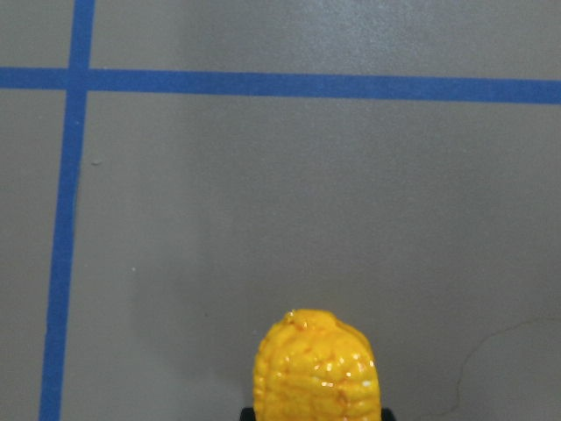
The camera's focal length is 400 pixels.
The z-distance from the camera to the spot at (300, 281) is 17 cm.
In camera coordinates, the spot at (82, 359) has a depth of 18 cm.
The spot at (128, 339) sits 18 cm from the camera.
